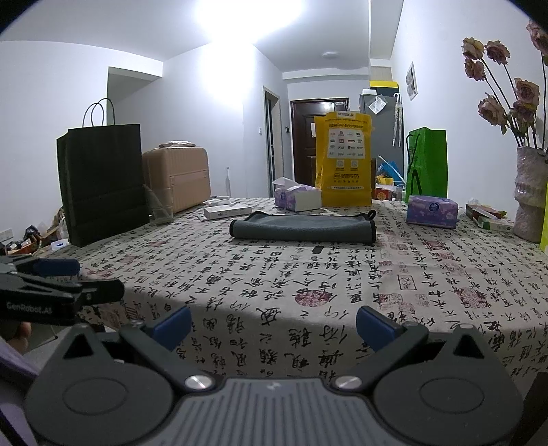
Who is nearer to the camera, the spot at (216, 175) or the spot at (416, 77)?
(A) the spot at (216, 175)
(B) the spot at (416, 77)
(B)
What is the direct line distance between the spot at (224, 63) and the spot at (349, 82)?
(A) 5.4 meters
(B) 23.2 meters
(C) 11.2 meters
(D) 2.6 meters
(D)
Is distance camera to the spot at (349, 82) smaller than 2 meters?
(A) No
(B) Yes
(A)
